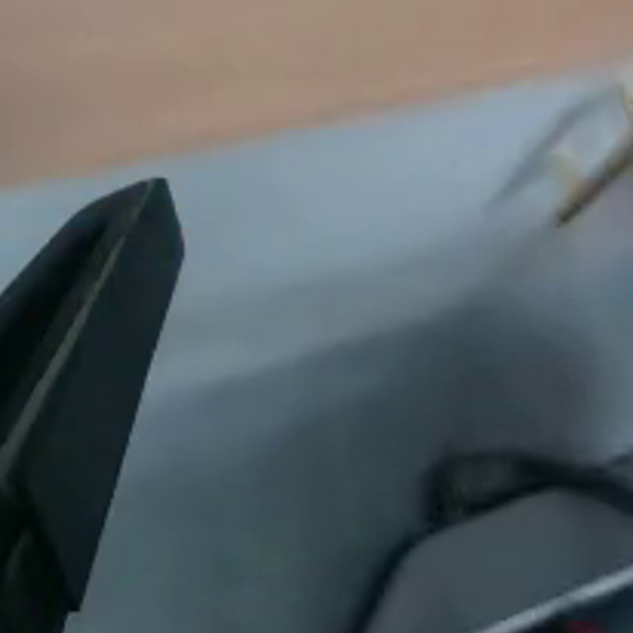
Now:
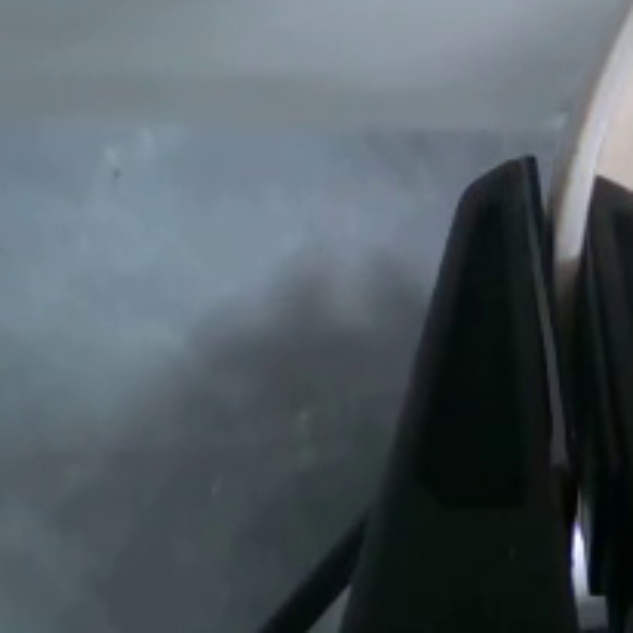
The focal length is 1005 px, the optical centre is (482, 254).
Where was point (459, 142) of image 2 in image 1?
[408, 326]
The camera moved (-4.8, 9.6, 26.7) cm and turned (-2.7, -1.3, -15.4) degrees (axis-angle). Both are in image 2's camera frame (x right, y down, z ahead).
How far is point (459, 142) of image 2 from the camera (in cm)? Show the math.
Match in image 1: (408, 326)
Lens distortion: small
Corrected for the turn = (408, 326) rotated by (2.7, 1.3, 15.4) degrees = (421, 260)
Shift in y = 260 - 142 = 118 px
Pixels from centre = 260 - 254 = 6 px
Depth = (focal length * move down - pixels from centre * move ahead) / shift = (1005 * 9.6 - 6 * 26.7) / 118 = (9648 - 160.2) / 118 = 9487.8 / 118 = 80.4 cm
